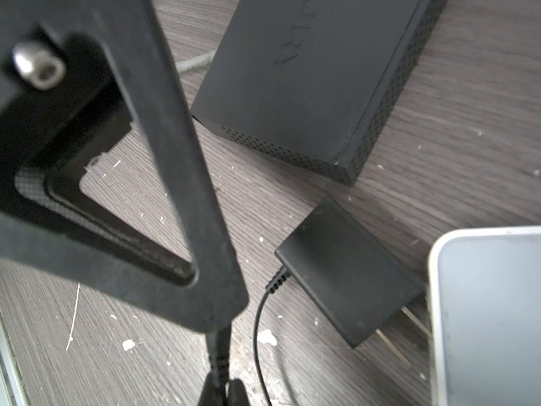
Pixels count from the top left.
Cutting a taut straight cable from the camera to each object, which object, the plug at (219,347) or the black switch at (318,67), gets the longer cable?
the black switch
A point further along the ray from the plug at (219,347) past the black switch at (318,67) lies on which side of the black switch at (318,67), left or right?
right
Measuring distance in pixels from the image's bottom edge, which of the black switch at (318,67) or the plug at (219,347) is farther?
the black switch
Turn the picture a quarter turn clockwise: would the black switch at (318,67) be above or below the plug at (219,347)?
below
Pulled directly away from the camera, would the black switch at (318,67) lead the way ahead of the plug at (219,347)?
yes
